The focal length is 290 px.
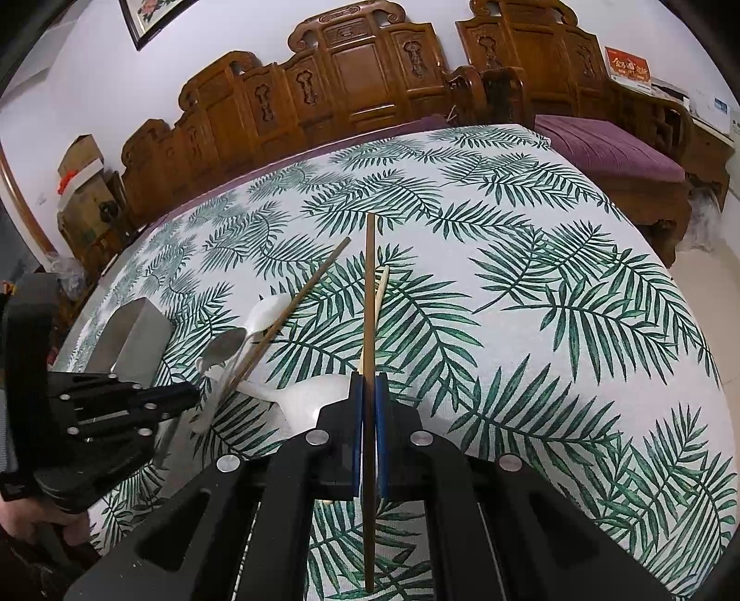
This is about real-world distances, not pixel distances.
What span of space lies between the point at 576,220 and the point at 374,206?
0.785 ft

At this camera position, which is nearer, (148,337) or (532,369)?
(532,369)

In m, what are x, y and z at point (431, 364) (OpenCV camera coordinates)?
(0.041, 0.035, 0.183)

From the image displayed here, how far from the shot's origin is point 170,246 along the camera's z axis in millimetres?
536

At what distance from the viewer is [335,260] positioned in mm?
286

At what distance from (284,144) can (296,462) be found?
4.551ft

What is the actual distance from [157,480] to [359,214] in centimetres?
36.5

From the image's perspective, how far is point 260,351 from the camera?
23.4 centimetres

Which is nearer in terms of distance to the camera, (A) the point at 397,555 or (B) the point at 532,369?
(A) the point at 397,555

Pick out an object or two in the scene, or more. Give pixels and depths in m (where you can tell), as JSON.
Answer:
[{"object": "purple cushioned bench", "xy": [610, 153]}, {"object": "dark brown chopstick", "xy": [370, 296], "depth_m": 0.150}]

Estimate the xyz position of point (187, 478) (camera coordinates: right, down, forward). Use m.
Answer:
(-0.147, 0.135, 0.166)

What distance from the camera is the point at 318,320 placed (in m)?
0.239

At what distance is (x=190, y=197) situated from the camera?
135.1 centimetres

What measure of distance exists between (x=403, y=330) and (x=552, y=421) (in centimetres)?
12.2

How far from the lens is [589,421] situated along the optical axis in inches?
4.80

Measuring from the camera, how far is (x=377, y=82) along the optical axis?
906mm

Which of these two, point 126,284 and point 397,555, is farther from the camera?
point 126,284

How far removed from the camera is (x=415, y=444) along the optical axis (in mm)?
77
